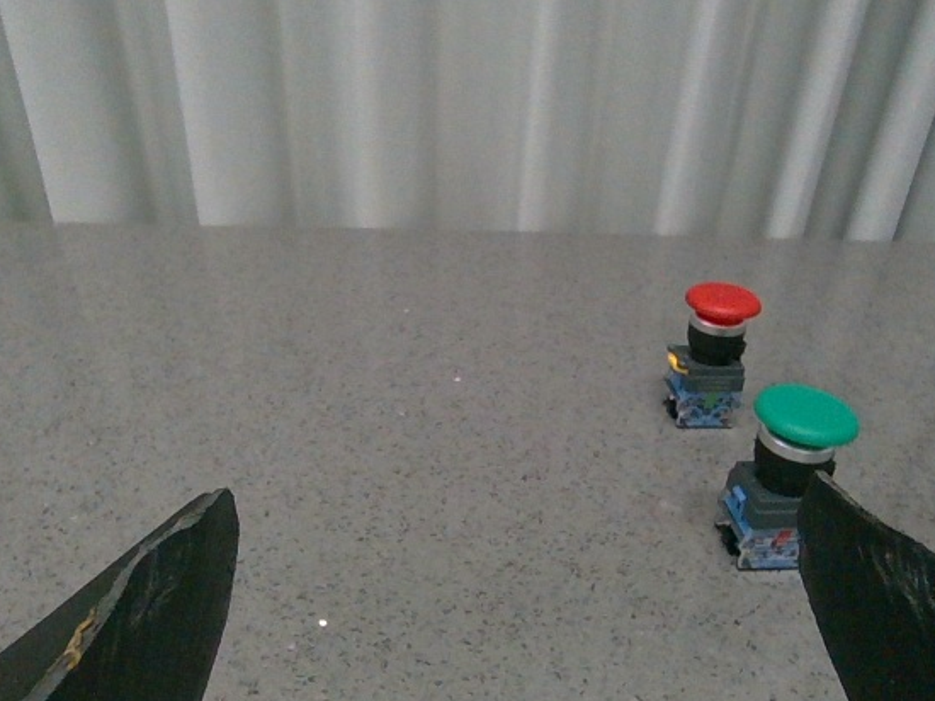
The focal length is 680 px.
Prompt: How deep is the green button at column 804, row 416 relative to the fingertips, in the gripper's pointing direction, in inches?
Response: 5

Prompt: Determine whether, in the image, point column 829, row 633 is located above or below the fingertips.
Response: below

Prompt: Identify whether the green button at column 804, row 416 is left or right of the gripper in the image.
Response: right

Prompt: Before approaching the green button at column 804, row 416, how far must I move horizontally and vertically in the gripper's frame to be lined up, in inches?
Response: 5 to the right, 3 down

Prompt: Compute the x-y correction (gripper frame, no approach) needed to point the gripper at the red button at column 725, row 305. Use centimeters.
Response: 14 to the right, 8 down

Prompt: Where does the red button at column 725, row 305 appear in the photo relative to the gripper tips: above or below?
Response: above

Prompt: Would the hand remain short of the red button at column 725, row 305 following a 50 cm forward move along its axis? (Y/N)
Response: N

